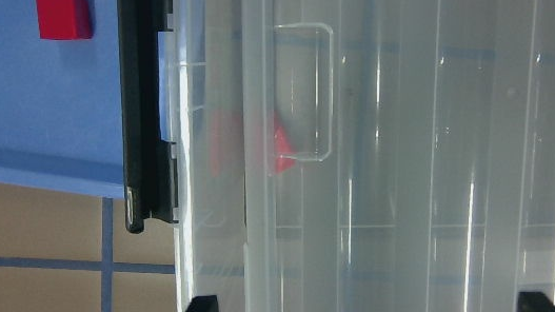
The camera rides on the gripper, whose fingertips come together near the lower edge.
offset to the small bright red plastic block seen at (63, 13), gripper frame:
Left by 9.4 inches, then up by 4.9 inches, then forward by 10.5 inches
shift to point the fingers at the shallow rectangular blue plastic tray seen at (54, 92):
Left by 10.5 inches, then up by 2.3 inches
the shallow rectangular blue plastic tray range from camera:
17.8 inches
